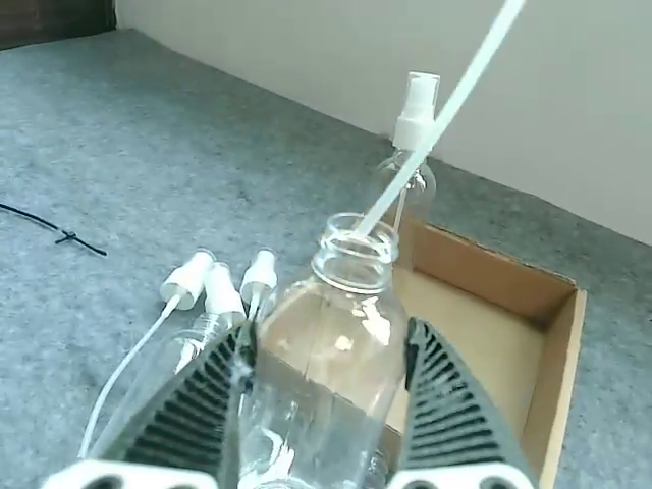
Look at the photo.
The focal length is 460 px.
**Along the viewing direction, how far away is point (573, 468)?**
24.3 centimeters.

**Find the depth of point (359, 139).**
50.5 centimeters.

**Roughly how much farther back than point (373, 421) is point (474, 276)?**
20.1 centimeters.

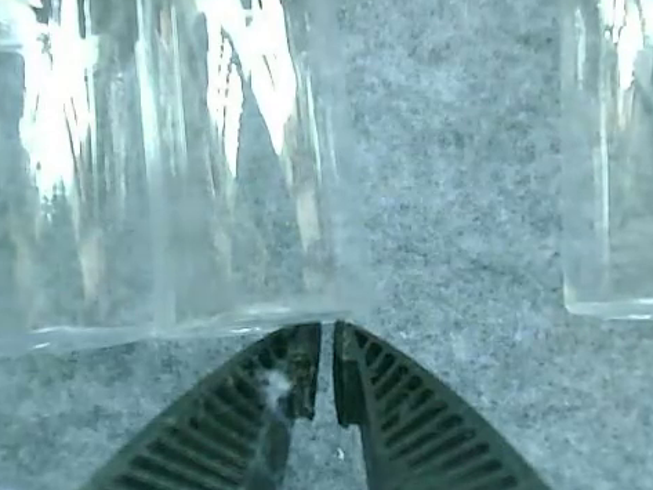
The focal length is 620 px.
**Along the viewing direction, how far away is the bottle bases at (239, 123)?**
14.7 centimeters.

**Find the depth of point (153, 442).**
9.5 centimeters.

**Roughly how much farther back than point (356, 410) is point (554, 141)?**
2.5 centimeters.

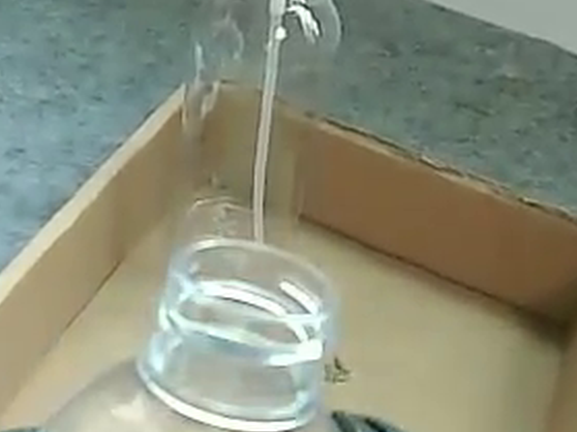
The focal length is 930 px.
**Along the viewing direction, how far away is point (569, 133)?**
39.9 centimeters.

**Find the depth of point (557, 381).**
29.5 centimeters.

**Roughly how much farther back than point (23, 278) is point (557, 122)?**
16.9 centimeters.

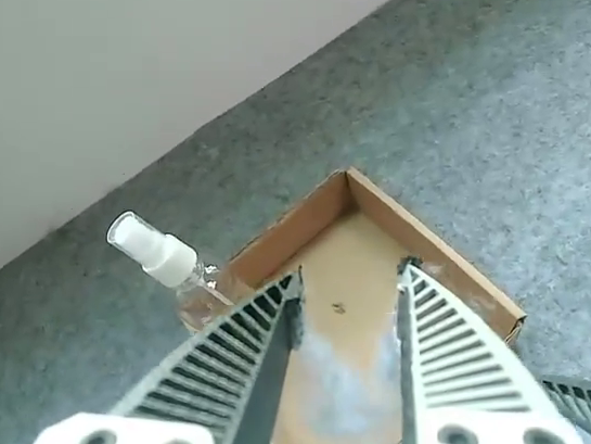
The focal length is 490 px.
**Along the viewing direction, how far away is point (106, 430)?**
7.9 centimeters.

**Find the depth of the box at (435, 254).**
30.9 centimeters.

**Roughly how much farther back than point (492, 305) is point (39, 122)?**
10.3 centimeters.

